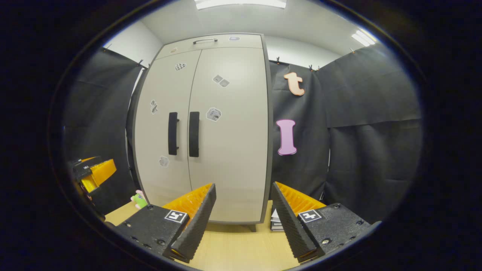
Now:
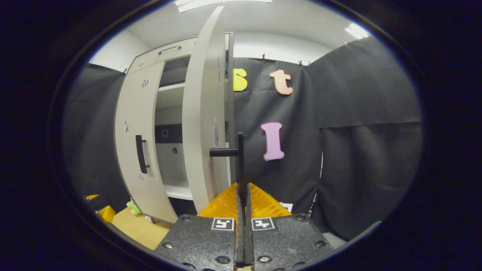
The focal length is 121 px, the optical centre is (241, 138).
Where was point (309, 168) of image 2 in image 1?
[317, 165]
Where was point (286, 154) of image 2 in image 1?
[298, 150]
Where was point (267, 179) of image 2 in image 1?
[280, 174]
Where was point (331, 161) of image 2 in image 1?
[338, 158]
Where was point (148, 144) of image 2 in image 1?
[182, 124]
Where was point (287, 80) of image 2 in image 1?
[299, 82]
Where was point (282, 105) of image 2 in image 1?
[295, 105]
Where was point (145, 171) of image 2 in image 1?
[175, 152]
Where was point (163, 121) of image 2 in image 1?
hidden
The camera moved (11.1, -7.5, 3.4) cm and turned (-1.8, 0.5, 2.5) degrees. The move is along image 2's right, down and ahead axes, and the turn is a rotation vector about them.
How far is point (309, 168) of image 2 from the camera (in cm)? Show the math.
Same point in image 1: (317, 165)
Lens distortion: too large to triangulate
Estimated depth ~ 91.6 cm
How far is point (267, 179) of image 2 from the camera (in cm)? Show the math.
Same point in image 1: (280, 174)
Lens distortion: too large to triangulate
Estimated depth ~ 89.2 cm
